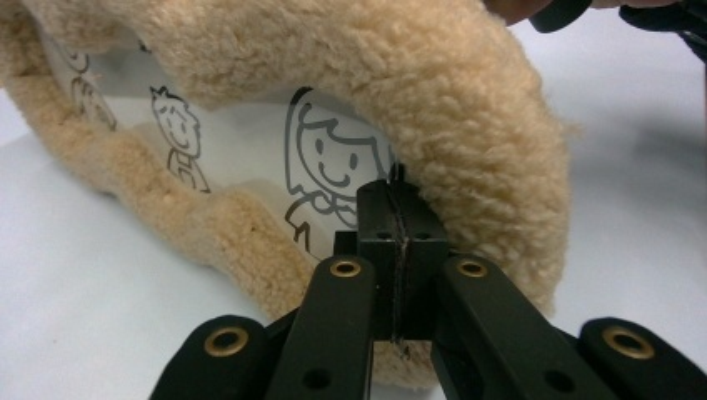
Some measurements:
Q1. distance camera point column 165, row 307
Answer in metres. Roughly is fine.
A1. 0.16 metres

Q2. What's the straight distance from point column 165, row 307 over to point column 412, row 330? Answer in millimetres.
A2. 127 millimetres

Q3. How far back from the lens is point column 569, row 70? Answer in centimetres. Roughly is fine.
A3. 27 centimetres

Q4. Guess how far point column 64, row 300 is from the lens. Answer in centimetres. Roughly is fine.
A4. 17 centimetres

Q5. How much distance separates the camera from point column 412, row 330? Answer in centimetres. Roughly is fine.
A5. 8 centimetres

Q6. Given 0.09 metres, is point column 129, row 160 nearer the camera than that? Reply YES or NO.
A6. NO

